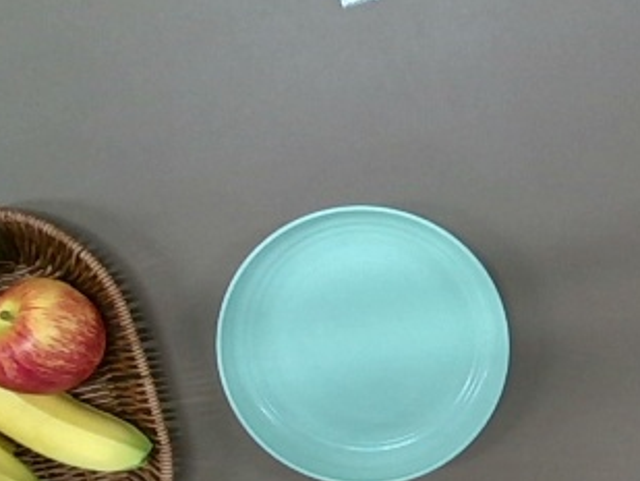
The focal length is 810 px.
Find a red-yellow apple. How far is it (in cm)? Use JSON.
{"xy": [40, 336], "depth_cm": 48.7}
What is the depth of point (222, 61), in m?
0.530
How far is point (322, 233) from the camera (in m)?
0.541
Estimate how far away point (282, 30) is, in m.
0.527
